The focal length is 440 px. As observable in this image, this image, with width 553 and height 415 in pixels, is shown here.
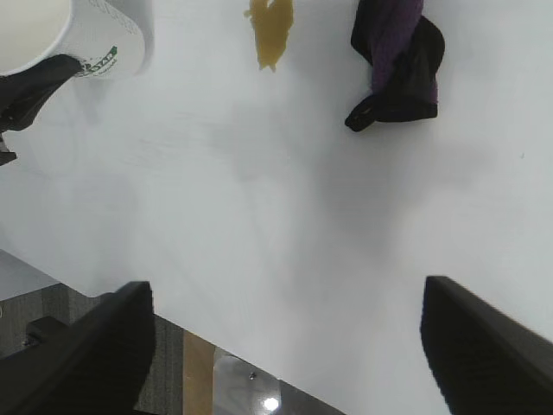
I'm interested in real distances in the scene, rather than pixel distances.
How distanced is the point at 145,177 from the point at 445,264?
29.4cm

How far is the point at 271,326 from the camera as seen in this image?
38.2cm

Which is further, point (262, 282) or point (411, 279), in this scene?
point (262, 282)

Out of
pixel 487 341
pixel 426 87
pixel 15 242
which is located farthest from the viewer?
pixel 15 242

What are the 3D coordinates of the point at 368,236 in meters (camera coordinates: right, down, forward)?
(0.065, 0.028, 0.325)

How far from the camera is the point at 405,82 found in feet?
0.879

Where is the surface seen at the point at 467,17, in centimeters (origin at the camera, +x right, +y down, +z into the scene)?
(11.4, -10.9, 27.2)

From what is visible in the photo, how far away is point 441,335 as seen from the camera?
0.359 feet

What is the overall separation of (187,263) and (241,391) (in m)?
0.132

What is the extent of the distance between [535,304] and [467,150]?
10.3cm

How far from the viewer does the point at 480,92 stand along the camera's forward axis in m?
0.274

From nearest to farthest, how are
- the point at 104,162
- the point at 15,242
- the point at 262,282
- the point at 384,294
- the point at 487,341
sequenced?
the point at 487,341
the point at 384,294
the point at 262,282
the point at 104,162
the point at 15,242

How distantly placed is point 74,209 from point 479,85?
44.3cm

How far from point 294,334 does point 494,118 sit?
0.224m

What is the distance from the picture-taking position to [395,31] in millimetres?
264

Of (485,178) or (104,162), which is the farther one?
(104,162)

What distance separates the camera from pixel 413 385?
1.051 ft

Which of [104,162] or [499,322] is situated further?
[104,162]

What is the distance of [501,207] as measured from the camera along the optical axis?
276 mm

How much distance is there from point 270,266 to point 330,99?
14.6 cm

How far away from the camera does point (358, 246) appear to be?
0.330 meters

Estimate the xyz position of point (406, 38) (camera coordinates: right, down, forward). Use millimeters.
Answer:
(75, -95, 265)

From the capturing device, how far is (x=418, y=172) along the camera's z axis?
30.0 centimetres
